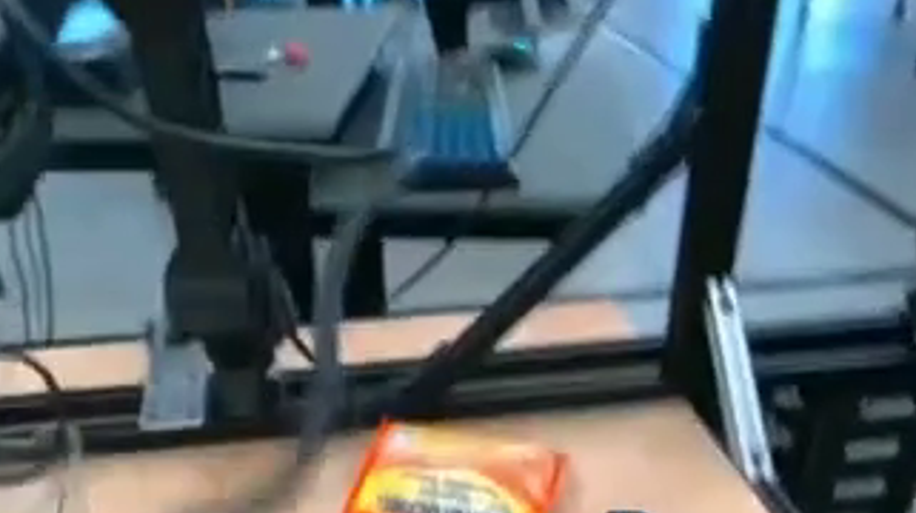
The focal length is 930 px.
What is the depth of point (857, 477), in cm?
79.2
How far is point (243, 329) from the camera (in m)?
0.68
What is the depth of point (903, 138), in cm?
349.5
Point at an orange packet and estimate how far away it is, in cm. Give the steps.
Position in the image: (455, 491)
Endpoints: (359, 476), (550, 508)
Size in the image = √((550 − 359)² + (508 − 476)²) = 194 px
Actual size ≈ 13.0 cm
Depth = focal length × actual size / size in the image = 930 × 13.0 / 194 = 62.3 cm
